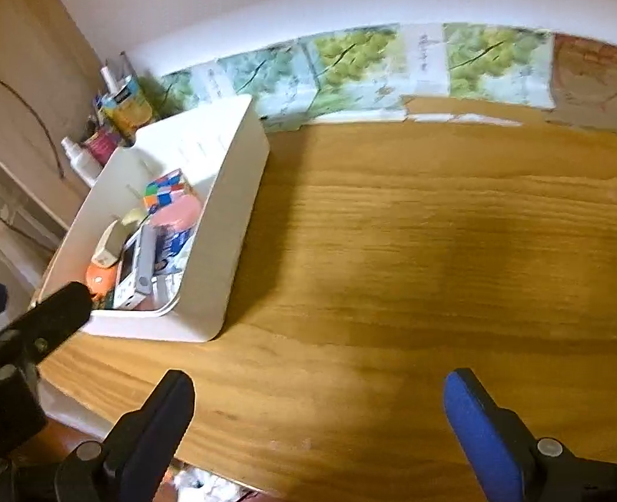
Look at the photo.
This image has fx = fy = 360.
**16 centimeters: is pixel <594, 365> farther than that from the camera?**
yep

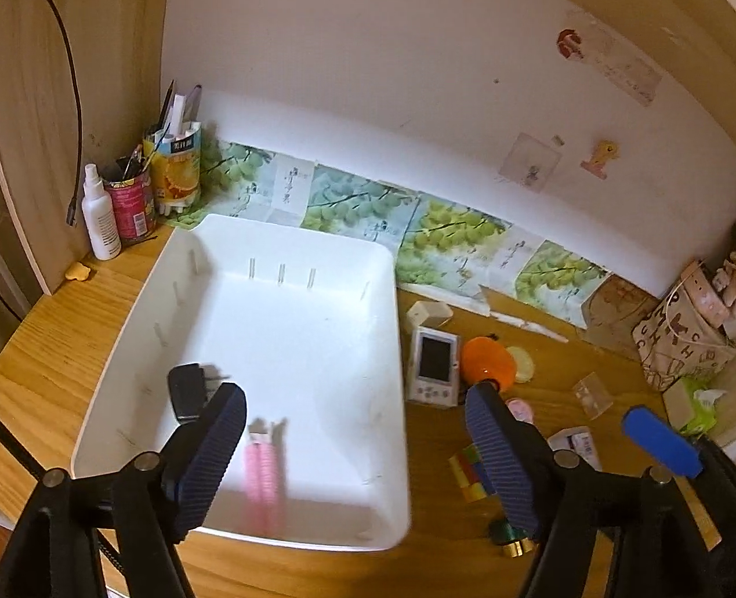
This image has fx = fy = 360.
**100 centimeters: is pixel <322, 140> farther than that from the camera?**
nope

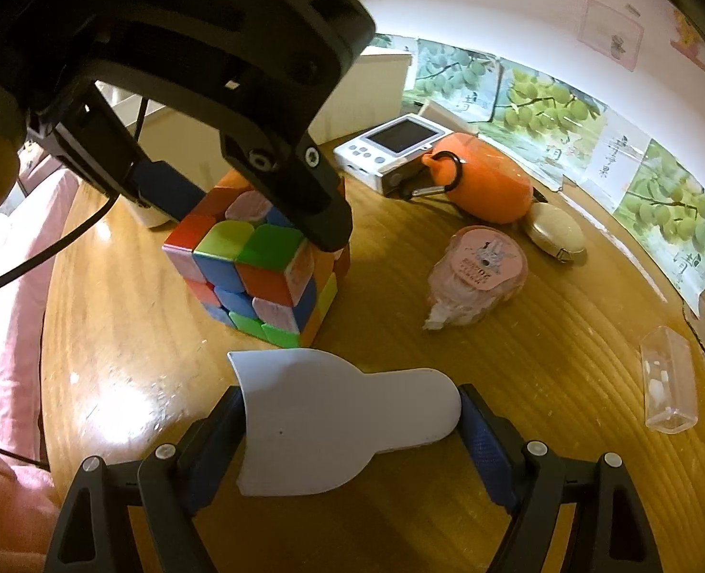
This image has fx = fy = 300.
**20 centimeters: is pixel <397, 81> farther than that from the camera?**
yep

